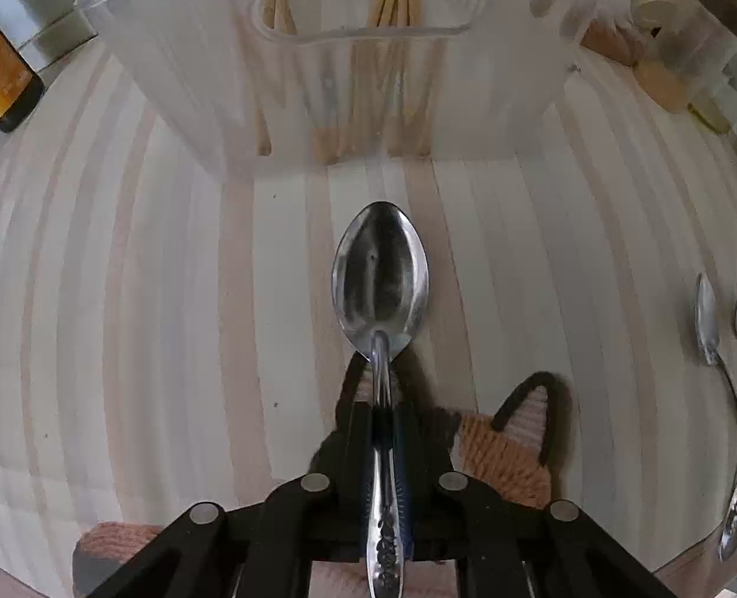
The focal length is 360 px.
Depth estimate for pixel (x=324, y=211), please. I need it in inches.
I'd say 5 inches.
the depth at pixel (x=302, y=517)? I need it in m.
Depth: 0.06 meters.
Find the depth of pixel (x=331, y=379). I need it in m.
0.10 meters, roughly.
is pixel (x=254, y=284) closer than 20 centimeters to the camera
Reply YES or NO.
YES.
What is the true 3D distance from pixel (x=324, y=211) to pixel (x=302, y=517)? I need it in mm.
approx 92 millimeters
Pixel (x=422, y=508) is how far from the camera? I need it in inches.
Its depth is about 3 inches.
